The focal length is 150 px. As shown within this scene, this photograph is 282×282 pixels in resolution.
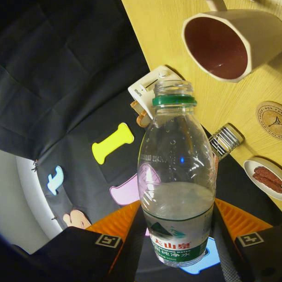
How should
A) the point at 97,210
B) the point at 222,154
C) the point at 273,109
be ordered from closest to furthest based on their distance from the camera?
the point at 273,109 → the point at 222,154 → the point at 97,210

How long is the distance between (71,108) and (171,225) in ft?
3.51

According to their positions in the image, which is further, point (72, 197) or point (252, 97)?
point (72, 197)

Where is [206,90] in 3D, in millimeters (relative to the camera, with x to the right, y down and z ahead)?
(173, -162, 364)

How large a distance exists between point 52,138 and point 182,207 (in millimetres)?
1258

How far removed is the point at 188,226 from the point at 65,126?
1.17 m

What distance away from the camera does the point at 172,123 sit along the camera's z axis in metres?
0.10

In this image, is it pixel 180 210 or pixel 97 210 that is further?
pixel 97 210

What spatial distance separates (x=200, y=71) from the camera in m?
0.32

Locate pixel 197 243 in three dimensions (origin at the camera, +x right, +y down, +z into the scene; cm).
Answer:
(4.0, 10.3, 9.5)

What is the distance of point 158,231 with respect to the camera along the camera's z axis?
10.0 centimetres

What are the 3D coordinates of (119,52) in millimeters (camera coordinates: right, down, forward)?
(-171, -606, 778)

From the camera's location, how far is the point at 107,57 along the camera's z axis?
779mm

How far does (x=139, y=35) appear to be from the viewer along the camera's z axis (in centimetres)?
44.2

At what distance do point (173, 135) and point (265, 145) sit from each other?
33.7cm

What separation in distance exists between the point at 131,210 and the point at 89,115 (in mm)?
1019

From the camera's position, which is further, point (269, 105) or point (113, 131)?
point (113, 131)

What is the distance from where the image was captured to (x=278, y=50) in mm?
77

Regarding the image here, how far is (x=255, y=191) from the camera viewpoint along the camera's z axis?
45.4cm

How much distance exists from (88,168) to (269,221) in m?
1.00

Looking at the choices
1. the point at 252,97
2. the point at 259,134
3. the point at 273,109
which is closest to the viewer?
the point at 273,109

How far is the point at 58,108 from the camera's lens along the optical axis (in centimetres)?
92.7

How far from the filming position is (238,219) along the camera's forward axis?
81 mm
